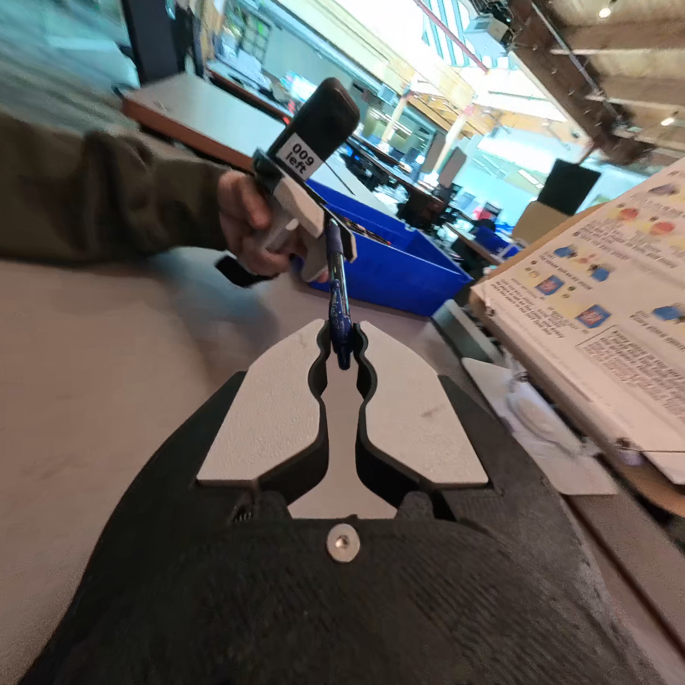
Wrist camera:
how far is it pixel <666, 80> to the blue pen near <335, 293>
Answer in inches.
287.2 in
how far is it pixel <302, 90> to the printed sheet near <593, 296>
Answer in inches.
253.2 in
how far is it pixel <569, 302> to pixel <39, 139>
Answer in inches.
21.1 in
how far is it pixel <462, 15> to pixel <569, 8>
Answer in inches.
56.6 in
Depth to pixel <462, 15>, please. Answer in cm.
445.6 cm
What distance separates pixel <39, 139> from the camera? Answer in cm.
22.0 cm
